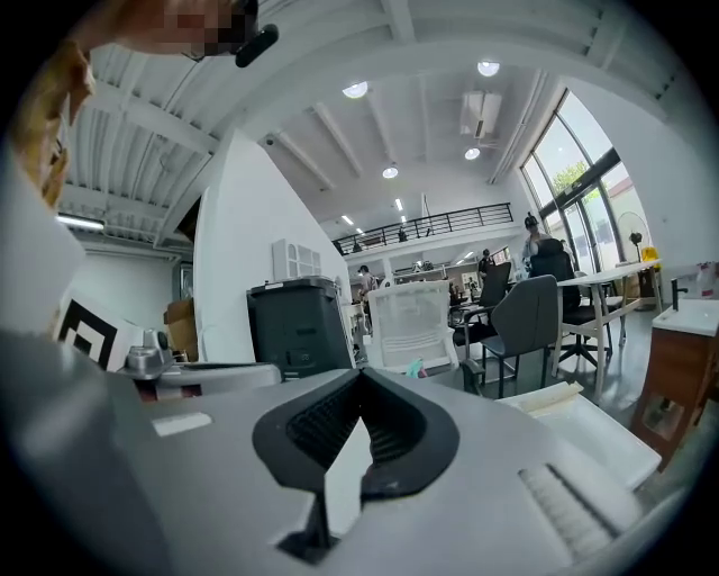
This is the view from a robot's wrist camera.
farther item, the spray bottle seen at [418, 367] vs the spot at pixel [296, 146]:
the spot at pixel [296, 146]
